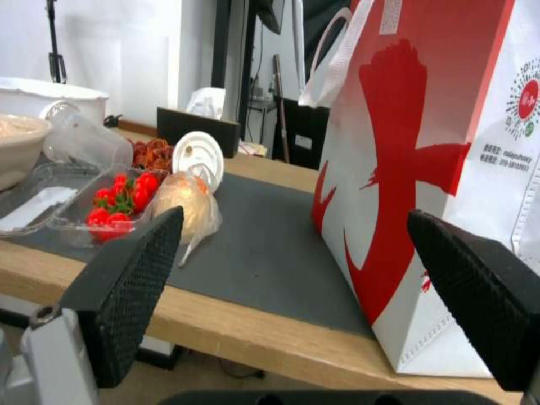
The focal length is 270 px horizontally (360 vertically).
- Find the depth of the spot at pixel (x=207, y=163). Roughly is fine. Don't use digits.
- forty-six centimetres
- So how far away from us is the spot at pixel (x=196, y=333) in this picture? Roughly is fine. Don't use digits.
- twenty-four centimetres
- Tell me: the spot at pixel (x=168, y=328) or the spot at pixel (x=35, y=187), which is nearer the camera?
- the spot at pixel (x=168, y=328)
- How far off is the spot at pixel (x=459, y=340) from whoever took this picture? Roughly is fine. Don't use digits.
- twenty-two centimetres
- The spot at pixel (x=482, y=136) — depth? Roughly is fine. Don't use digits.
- nineteen centimetres
